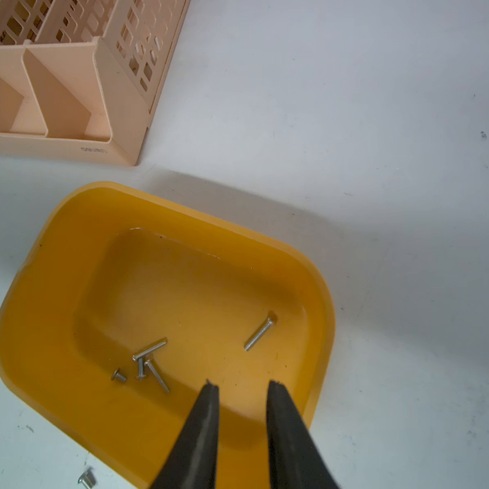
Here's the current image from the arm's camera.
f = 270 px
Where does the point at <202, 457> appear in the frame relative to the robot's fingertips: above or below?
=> below
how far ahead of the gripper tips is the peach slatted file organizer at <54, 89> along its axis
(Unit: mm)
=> 269
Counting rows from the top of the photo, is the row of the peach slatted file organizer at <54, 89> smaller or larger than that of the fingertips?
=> smaller
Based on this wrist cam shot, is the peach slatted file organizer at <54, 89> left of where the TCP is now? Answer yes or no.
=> yes
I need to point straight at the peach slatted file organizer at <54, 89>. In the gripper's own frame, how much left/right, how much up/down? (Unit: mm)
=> left: 198; up: 95
